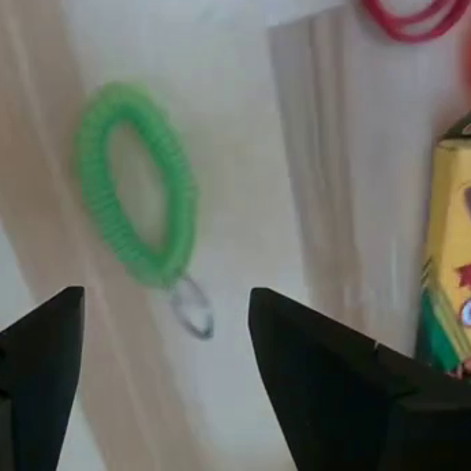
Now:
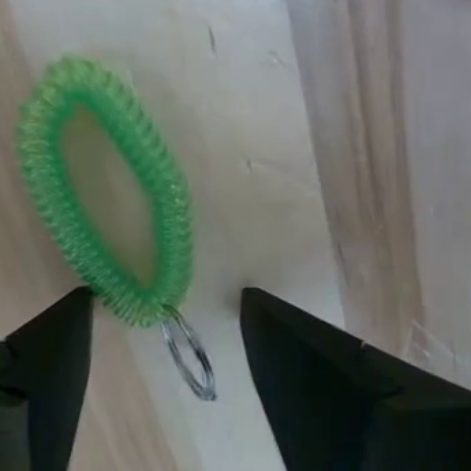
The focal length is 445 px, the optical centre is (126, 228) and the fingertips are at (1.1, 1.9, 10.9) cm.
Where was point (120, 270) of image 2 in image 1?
[141, 245]
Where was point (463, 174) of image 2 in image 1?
[384, 165]
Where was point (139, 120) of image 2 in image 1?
[167, 131]
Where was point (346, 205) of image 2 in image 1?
[306, 191]
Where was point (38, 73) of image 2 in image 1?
[93, 93]
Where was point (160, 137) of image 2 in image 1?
[180, 145]
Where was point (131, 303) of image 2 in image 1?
[148, 270]
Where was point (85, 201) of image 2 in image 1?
[119, 191]
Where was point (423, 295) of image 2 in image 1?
[358, 255]
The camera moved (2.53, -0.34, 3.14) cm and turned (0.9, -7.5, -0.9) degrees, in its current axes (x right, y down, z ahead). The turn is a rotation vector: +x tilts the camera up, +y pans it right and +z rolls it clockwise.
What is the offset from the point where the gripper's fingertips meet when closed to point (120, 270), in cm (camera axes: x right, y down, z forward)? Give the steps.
Same point in image 1: (141, 245)
Lens distortion: small
With the camera's turn undone = (141, 245) rotated by (-0.9, 7.5, 0.9) degrees = (200, 253)
Parallax in x = 200 - 120 = 80 px
Pixels from centre = 200 - 126 = 74 px
Depth = (focal length * move right - pixels from centre * move ahead) / parallax = (445 * 2.53 - 74 * 3.14) / 80 = (1125.85 - 232.36) / 80 = 893.49 / 80 = 11.2 cm
Right of the camera = (x - centre x) * depth / focal length = (120 - 126) * 11.2 / 445 = -0.2 cm
Down from the camera = (y - centre y) * depth / focal length = (270 - 228) * 11.2 / 445 = 1.1 cm
Offset = (right, down, depth) - fingertips = (-0.2, 1.1, 11.2) - (1.1, 1.9, 10.9) = (-1.3, -0.8, 0.3) cm
Between the fingers? maybe
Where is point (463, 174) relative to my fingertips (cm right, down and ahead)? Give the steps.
Same point in image 1: (384, 165)
Lens distortion: small
With the camera's turn undone = (384, 165) rotated by (-0.9, 7.5, 0.9) degrees = (469, 172)
Parallax in x = 469 - 463 = 6 px, too small to triangulate
Depth: about 9.7 cm
Right of the camera = (x - centre x) * depth / focal length = (463 - 126) * 9.7 / 445 = 7.3 cm
Down from the camera = (y - centre y) * depth / focal length = (174 - 228) * 9.7 / 445 = -1.2 cm
Offset = (right, down, depth) - fingertips = (7.3, -1.2, 9.7) - (1.1, 1.9, 10.9) = (6.2, -3.1, -1.2) cm
Between the fingers? no
